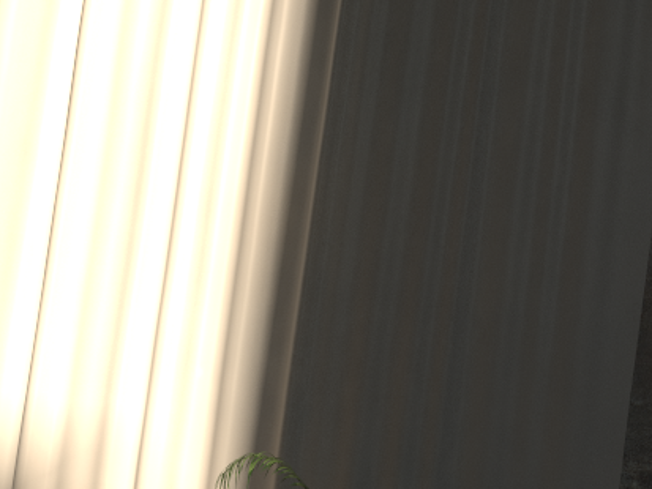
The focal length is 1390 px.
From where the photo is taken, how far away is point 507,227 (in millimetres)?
6738

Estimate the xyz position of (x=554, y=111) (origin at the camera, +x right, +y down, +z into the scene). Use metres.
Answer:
(1.08, -0.63, 6.81)

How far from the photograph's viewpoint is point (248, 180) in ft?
23.3

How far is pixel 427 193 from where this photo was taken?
6846 millimetres

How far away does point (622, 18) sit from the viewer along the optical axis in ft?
22.3

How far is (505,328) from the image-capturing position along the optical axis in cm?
667

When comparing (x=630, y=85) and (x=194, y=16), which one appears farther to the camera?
(x=194, y=16)

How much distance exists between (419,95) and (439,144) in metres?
0.29

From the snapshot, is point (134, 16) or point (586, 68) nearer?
point (586, 68)

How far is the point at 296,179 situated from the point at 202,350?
0.99m

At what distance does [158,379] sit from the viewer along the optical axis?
698 cm

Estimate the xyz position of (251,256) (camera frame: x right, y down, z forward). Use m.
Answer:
(-0.37, 0.06, 6.98)

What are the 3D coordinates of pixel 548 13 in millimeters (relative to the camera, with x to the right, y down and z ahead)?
(1060, -1098, 6903)

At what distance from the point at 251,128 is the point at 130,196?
0.73 meters

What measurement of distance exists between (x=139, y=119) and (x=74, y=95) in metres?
0.36

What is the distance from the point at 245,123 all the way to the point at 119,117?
2.24 ft

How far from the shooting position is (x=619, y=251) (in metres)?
6.65

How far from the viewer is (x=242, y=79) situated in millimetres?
7193

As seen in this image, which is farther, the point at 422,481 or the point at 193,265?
the point at 193,265

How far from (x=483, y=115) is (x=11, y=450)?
2.96 meters

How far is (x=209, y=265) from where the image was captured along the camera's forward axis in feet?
23.1
